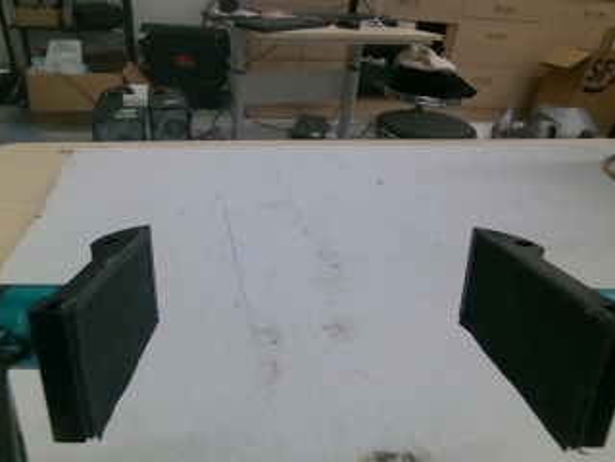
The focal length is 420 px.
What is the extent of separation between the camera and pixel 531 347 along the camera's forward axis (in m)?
0.084

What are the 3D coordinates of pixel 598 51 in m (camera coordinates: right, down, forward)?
(1.662, -1.034, 2.541)

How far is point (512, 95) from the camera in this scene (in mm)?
3003

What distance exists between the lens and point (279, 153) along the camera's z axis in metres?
0.419

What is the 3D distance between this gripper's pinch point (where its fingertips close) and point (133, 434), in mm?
107

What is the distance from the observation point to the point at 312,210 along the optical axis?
0.325 meters

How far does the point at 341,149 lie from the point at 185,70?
7.929ft

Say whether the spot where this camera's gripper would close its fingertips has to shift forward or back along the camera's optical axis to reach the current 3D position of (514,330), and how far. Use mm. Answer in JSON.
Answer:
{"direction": "back", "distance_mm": 25}

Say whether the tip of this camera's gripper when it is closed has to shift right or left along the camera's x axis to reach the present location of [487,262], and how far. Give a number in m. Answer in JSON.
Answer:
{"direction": "right", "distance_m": 0.041}

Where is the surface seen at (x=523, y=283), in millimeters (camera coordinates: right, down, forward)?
(42, 10, 85)

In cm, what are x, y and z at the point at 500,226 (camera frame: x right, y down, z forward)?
(14.7, -0.4, 33.3)

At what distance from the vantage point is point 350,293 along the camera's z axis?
0.244m

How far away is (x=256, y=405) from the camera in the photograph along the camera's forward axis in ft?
0.573

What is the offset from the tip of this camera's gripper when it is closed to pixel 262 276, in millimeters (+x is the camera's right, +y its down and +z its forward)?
(-26, 20, 135)

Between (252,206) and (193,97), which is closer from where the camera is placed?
(252,206)

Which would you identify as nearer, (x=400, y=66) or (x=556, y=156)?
(x=556, y=156)

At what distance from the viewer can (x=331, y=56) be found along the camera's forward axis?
2.488m

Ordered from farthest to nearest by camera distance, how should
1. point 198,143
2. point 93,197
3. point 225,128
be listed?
point 225,128 → point 198,143 → point 93,197

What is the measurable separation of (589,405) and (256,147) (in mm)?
388

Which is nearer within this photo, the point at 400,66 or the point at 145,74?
the point at 400,66

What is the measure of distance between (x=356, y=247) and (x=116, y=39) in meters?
2.847

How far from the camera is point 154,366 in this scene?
0.184m

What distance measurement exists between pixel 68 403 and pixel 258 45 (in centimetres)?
258.1

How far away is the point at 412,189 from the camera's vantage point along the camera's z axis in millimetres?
375

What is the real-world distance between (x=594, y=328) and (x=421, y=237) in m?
0.240

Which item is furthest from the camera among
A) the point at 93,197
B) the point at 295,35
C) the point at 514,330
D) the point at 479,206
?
the point at 295,35

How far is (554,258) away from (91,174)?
36.5cm
